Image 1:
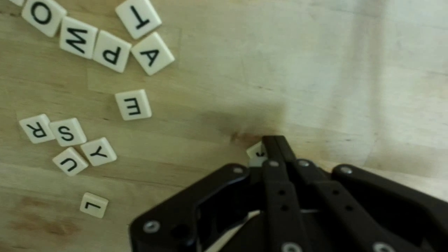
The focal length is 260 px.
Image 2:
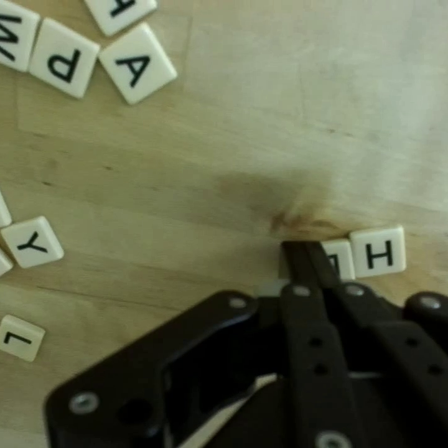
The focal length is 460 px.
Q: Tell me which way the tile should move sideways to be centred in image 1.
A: Right
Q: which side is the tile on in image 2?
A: Left
